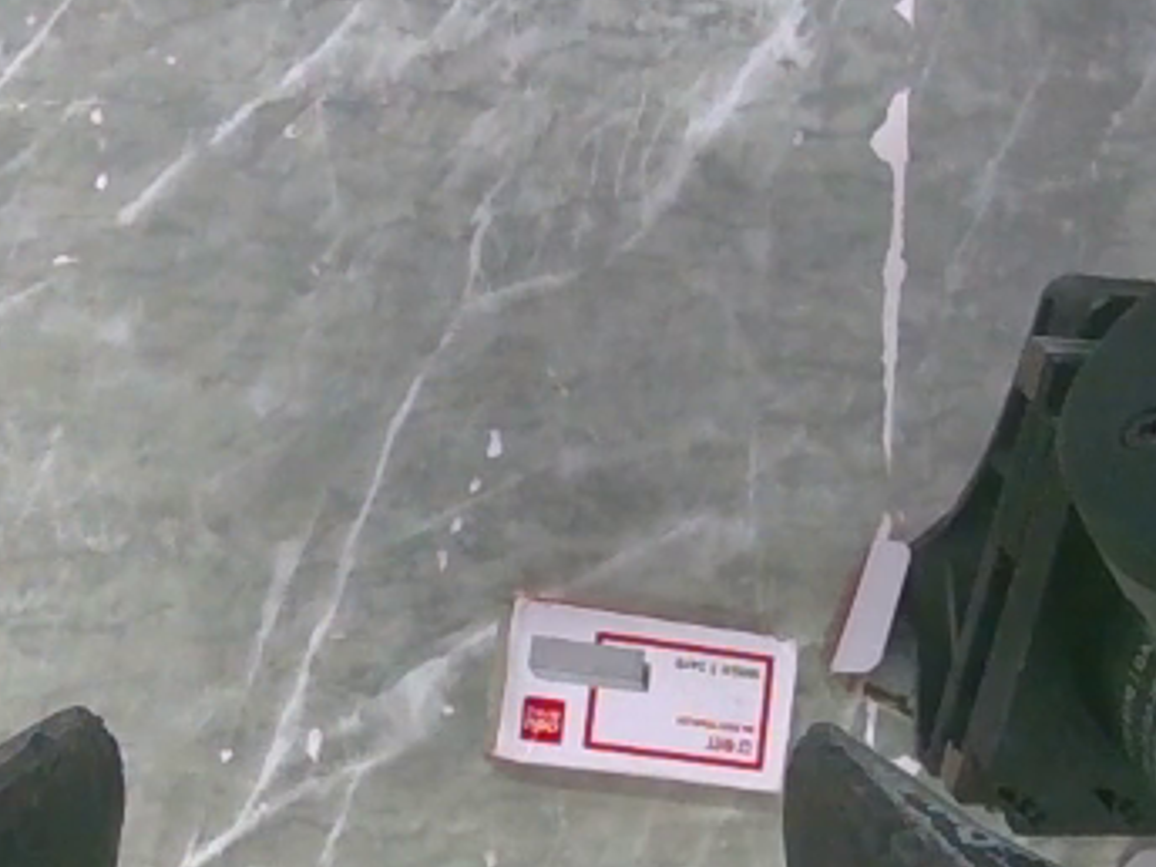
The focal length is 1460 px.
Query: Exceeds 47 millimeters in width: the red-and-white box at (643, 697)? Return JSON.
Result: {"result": false}
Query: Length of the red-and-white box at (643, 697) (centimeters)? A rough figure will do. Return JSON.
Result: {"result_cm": 7}
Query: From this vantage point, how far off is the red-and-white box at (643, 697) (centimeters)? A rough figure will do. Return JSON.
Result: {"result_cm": 33}
